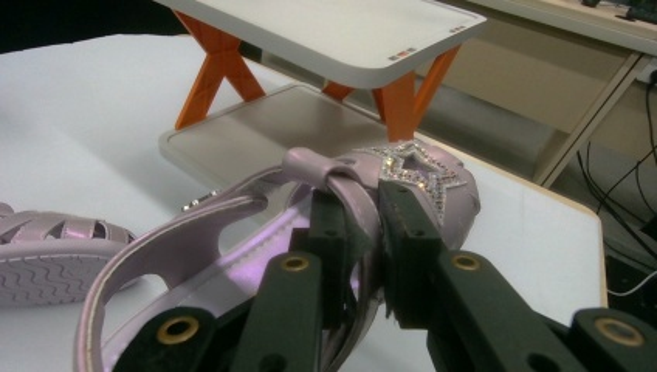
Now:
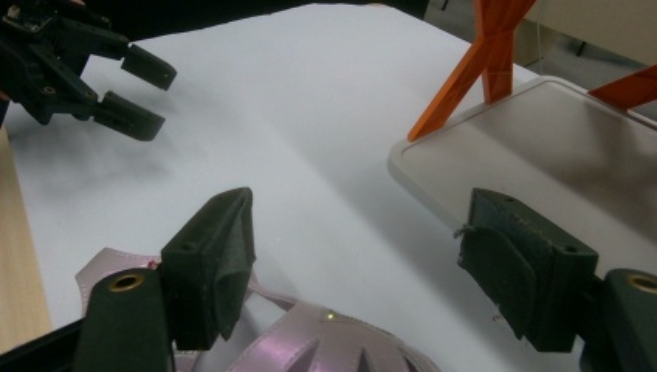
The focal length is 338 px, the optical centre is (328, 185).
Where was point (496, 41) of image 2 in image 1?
[224, 56]
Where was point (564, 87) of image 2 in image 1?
[308, 89]
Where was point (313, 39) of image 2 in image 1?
[113, 63]
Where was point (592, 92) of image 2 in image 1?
[323, 90]
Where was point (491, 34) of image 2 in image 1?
[217, 52]
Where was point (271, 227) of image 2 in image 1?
[52, 198]
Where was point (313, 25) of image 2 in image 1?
[116, 52]
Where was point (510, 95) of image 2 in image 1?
[264, 95]
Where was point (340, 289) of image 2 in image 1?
hidden
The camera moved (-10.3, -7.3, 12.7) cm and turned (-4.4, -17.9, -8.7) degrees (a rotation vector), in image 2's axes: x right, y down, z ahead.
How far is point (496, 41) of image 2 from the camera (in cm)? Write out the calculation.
Same point in image 1: (224, 56)
Lens distortion: small
With the camera's turn undone = (224, 56) rotated by (4.4, 17.9, 8.7) degrees = (353, 24)
Disparity in x = 353 - 496 = -143 px
Pixels from centre = 353 - 328 = 25 px
Depth = (focal length · move right - pixels from centre · move ahead) / disparity = (338 · (-10.3) - 25 · 12.7) / (-143) = (-3481.4 - 317.5) / (-143) = -3798.9 / (-143) = 26.6 cm
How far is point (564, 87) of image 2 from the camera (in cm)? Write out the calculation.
Same point in image 1: (308, 89)
Lens distortion: small
With the camera's turn undone = (308, 89) rotated by (4.4, 17.9, 8.7) degrees = (434, 62)
Disparity in x = 434 - 564 = -130 px
Pixels from centre = 434 - 328 = 106 px
Depth = (focal length · move right - pixels from centre · move ahead) / disparity = (338 · (-10.3) - 106 · 12.7) / (-130) = (-3481.4 - 1346.2) / (-130) = -4827.6 / (-130) = 37.1 cm
